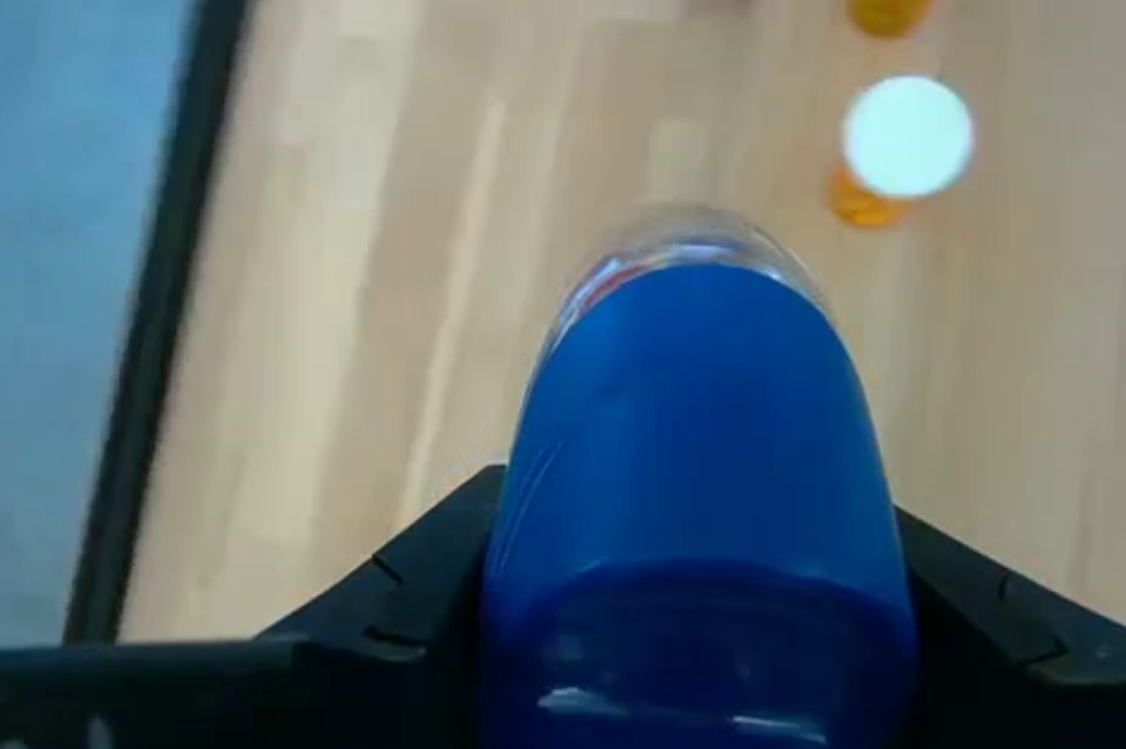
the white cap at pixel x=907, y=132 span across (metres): 0.047
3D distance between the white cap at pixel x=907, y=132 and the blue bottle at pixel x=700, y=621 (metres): 0.272
